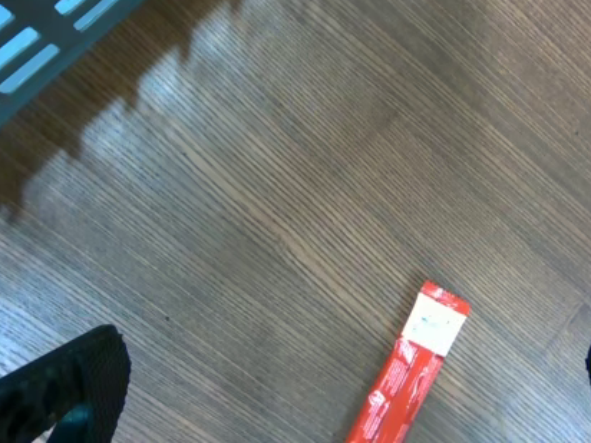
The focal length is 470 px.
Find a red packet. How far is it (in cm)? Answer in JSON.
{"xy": [438, 316], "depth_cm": 25.9}
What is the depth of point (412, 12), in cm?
27.0
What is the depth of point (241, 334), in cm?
24.1
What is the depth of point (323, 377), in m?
0.249
